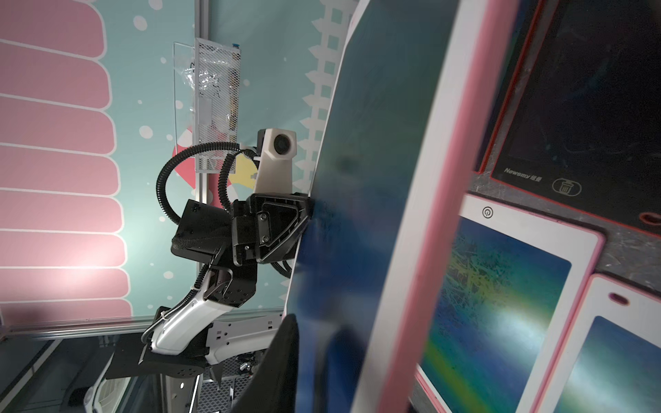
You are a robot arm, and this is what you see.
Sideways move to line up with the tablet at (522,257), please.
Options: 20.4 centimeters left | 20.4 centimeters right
20.4 centimeters right
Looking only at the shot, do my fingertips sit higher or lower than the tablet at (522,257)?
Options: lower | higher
lower
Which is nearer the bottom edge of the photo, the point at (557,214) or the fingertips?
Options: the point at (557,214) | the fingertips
the fingertips
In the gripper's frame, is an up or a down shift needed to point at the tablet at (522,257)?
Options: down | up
down
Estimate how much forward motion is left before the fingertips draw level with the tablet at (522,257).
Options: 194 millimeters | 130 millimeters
130 millimeters
